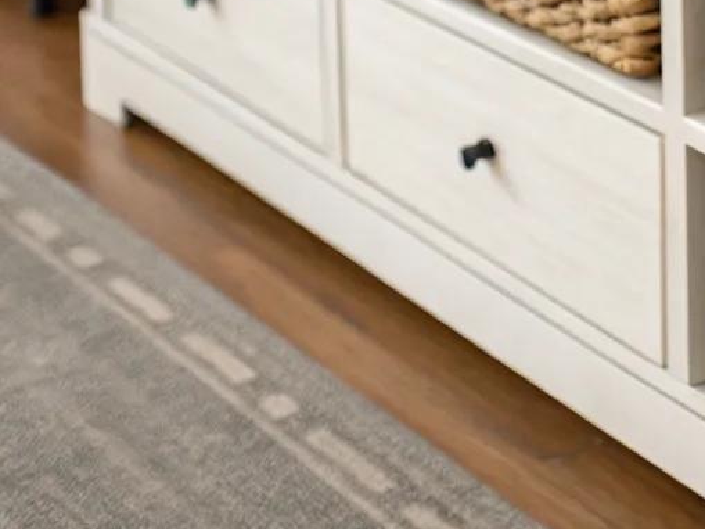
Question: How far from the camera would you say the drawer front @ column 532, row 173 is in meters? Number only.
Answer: 2.60

